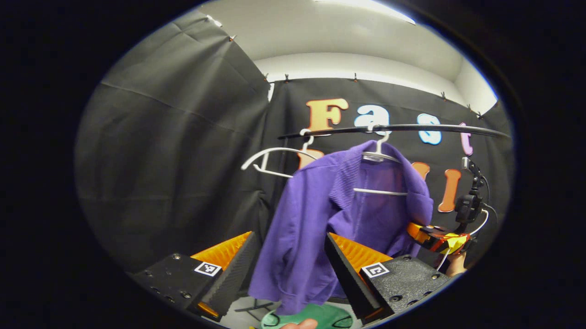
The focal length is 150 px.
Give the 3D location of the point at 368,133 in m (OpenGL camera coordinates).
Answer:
(0.442, 0.208, -0.765)

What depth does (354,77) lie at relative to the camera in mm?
924

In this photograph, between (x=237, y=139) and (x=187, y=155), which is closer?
(x=187, y=155)

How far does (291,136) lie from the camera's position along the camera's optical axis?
0.558 metres

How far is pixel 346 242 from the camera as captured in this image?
11.5 centimetres

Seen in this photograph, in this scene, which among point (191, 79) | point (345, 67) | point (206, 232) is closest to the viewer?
point (191, 79)

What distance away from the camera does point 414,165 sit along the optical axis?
0.552 meters

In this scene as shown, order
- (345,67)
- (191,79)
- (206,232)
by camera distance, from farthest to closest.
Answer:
(345,67)
(206,232)
(191,79)

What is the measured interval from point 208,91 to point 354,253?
0.772m

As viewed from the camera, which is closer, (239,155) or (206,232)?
(206,232)

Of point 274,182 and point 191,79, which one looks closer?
point 191,79

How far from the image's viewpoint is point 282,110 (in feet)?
3.531

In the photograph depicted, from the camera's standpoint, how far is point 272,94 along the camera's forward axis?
1.145m

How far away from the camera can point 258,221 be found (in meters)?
0.935

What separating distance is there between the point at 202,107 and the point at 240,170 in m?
0.468

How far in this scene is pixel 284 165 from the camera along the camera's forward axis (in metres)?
0.968

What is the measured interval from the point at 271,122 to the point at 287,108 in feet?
0.558

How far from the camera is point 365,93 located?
0.847 metres

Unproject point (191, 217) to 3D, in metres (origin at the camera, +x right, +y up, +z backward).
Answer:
(-0.434, -0.255, -0.479)

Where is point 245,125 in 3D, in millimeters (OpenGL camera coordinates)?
(-298, 282, -864)

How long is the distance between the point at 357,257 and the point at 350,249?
0.049ft

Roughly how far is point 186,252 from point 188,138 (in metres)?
0.566

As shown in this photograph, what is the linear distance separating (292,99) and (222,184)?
0.866m
